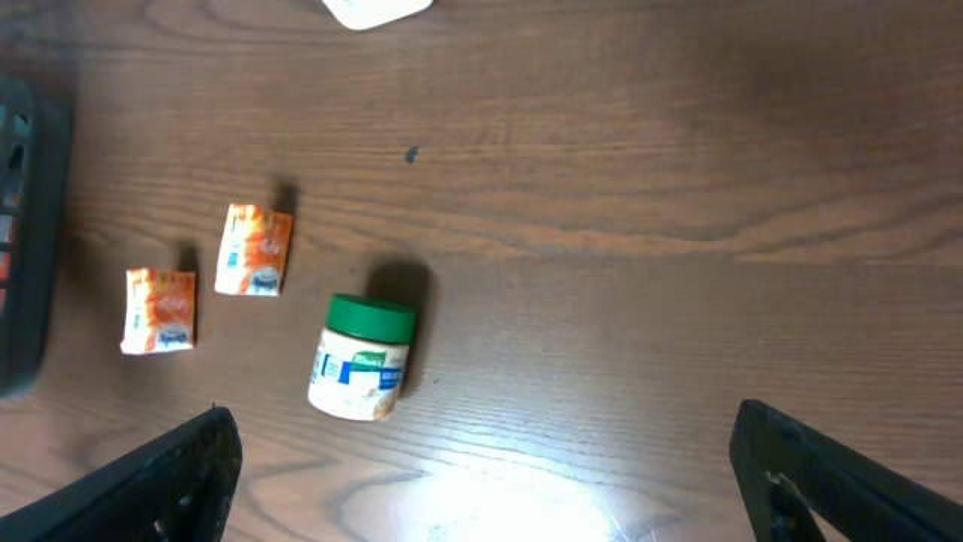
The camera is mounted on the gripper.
Give me the signed offset of the packet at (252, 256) from the camera along each of the axes x right, y down, z forward, in centimeters.

[-18.6, -1.0, 40.2]

Position of the green-lidded jar w.r.t. the fingertips, camera axes x right, y down, z forward, in centimeters.

[-7.6, 0.6, 25.4]

